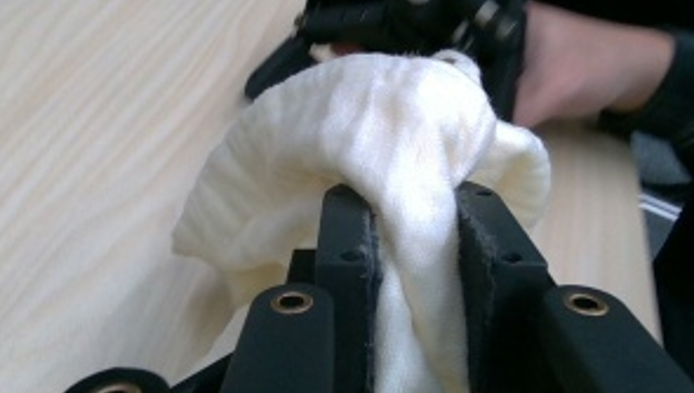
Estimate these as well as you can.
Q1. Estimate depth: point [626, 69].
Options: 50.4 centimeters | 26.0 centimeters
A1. 26.0 centimeters

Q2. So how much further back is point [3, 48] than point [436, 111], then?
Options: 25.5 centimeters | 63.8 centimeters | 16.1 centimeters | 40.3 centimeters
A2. 16.1 centimeters

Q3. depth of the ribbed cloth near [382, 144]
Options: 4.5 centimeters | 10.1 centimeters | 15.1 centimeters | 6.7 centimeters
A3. 10.1 centimeters

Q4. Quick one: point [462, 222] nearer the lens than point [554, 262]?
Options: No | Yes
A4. Yes

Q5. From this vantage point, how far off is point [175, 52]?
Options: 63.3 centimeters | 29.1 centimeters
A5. 29.1 centimeters

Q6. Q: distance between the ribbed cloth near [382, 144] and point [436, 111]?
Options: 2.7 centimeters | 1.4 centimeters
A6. 1.4 centimeters

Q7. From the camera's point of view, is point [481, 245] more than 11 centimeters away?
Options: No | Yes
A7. No

